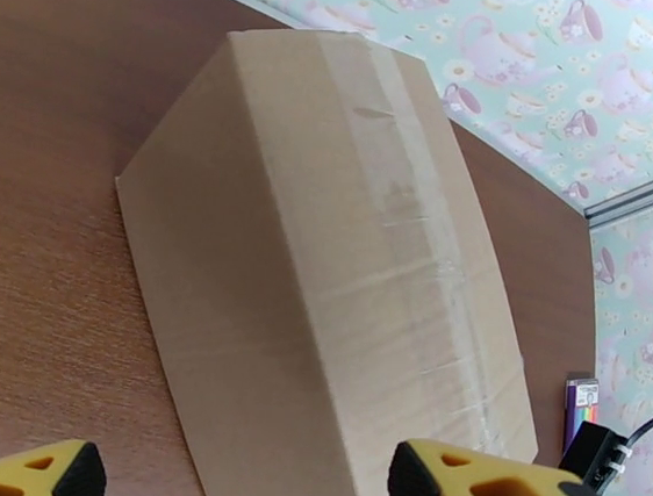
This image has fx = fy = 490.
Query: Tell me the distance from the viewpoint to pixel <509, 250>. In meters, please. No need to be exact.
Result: About 0.56 m.
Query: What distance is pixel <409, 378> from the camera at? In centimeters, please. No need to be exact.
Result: About 19 cm.
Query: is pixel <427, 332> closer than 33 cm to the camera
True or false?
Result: True.
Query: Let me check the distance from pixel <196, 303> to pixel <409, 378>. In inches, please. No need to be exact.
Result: About 4 in.
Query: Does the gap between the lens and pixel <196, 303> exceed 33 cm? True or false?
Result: False.
